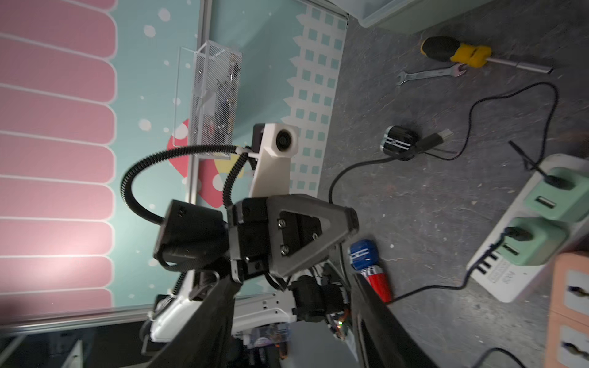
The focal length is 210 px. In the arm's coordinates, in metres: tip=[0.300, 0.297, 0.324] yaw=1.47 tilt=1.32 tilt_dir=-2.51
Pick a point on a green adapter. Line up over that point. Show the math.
Green adapter: at (530, 252)
Going straight down, the gripper lands: right of the picture
Gap right in the picture ≈ -0.006 m
Gap up in the picture ≈ 0.021 m
Picture right, in the arm's axes = (cos(yaw), sin(yaw)) = (cos(1.47), sin(1.47)) = (0.101, 0.995)
Picture up, in the arm's axes = (-sin(yaw), cos(yaw)) = (-0.995, 0.101)
Move = gap right * picture right + gap up * picture up = -0.006 * (0.101, 0.995) + 0.021 * (-0.995, 0.101) = (-0.022, -0.004) m
Goal = tip + move = (0.300, 0.297) + (-0.022, -0.004) = (0.278, 0.293) m
Length of the move = sqrt((-0.022)^2 + (-0.004)^2) = 0.022 m
Lined up before moving (within 0.02 m)? 0.022 >= 0.02, so no
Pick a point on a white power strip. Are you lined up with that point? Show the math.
White power strip: at (508, 280)
Going straight down, the gripper lands: right of the picture
Gap right in the picture ≈ -0.051 m
Gap up in the picture ≈ -0.006 m
Picture right, in the arm's axes = (cos(yaw), sin(yaw)) = (cos(1.47), sin(1.47)) = (0.101, 0.995)
Picture up, in the arm's axes = (-sin(yaw), cos(yaw)) = (-0.995, 0.101)
Move = gap right * picture right + gap up * picture up = -0.051 * (0.101, 0.995) + (-0.006) * (-0.995, 0.101) = (0.001, -0.051) m
Goal = tip + move = (0.300, 0.297) + (0.001, -0.051) = (0.301, 0.246) m
Length of the move = sqrt(0.001^2 + (-0.051)^2) = 0.051 m
Lined up (within 0.02 m)? 0.051 >= 0.02, so no
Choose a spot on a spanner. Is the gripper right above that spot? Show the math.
Spanner: at (457, 69)
Going straight down, the gripper lands: right of the picture
Gap right in the picture ≈ -0.044 m
Gap up in the picture ≈ 0.281 m
Picture right, in the arm's axes = (cos(yaw), sin(yaw)) = (cos(1.47), sin(1.47)) = (0.101, 0.995)
Picture up, in the arm's axes = (-sin(yaw), cos(yaw)) = (-0.995, 0.101)
Move = gap right * picture right + gap up * picture up = -0.044 * (0.101, 0.995) + 0.281 * (-0.995, 0.101) = (-0.284, -0.015) m
Goal = tip + move = (0.300, 0.297) + (-0.284, -0.015) = (0.016, 0.282) m
Length of the move = sqrt((-0.284)^2 + (-0.015)^2) = 0.284 m
Lined up (within 0.02 m)? 0.284 >= 0.02, so no
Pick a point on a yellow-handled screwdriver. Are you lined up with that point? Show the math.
Yellow-handled screwdriver: at (440, 47)
Going straight down, the gripper lands: right of the picture
Gap right in the picture ≈ -0.046 m
Gap up in the picture ≈ 0.315 m
Picture right, in the arm's axes = (cos(yaw), sin(yaw)) = (cos(1.47), sin(1.47)) = (0.101, 0.995)
Picture up, in the arm's axes = (-sin(yaw), cos(yaw)) = (-0.995, 0.101)
Move = gap right * picture right + gap up * picture up = -0.046 * (0.101, 0.995) + 0.315 * (-0.995, 0.101) = (-0.318, -0.014) m
Goal = tip + move = (0.300, 0.297) + (-0.318, -0.014) = (-0.018, 0.283) m
Length of the move = sqrt((-0.318)^2 + (-0.014)^2) = 0.318 m
Lined up (within 0.02 m)? 0.318 >= 0.02, so no
